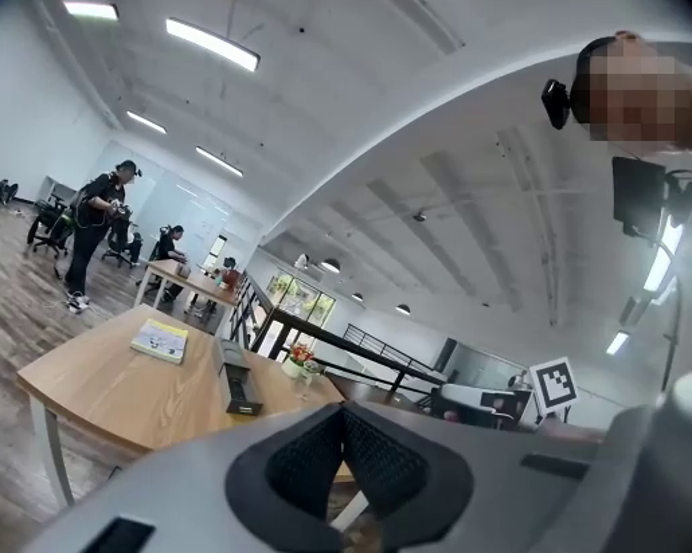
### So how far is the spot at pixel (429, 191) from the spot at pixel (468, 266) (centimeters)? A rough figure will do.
Roughly 225 cm.

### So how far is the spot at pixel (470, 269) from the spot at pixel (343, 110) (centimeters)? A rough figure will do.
Roughly 413 cm.

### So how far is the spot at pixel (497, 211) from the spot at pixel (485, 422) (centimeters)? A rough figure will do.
Roughly 347 cm.

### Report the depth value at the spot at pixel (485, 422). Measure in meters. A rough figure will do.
Its depth is about 0.19 m.

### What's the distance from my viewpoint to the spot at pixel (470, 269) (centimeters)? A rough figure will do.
442 cm.

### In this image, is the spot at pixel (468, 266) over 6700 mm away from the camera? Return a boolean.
false

